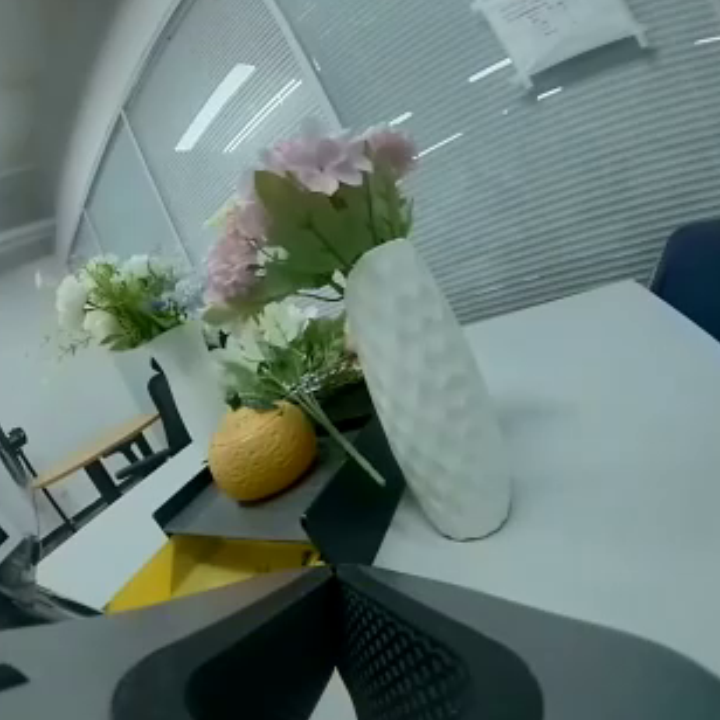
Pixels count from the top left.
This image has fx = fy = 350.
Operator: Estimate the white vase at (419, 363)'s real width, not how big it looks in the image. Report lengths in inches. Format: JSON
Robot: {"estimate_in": 2.6}
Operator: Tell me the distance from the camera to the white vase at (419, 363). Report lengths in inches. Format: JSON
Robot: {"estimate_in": 7.6}
